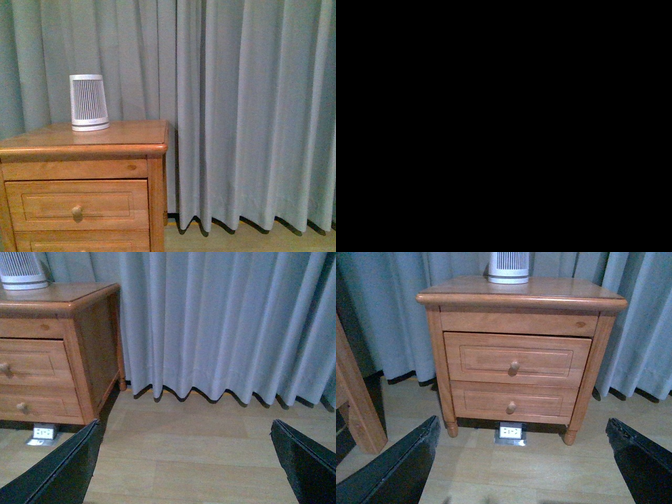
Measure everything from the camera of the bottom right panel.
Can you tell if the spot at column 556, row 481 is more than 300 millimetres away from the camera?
yes

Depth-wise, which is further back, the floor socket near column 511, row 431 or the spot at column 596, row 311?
the floor socket near column 511, row 431

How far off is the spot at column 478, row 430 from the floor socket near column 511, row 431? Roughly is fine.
126 millimetres

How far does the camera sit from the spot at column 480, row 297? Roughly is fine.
457 millimetres

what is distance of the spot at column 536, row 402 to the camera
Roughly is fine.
619 millimetres

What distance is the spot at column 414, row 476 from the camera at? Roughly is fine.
79 millimetres

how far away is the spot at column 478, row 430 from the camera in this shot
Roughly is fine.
786 millimetres

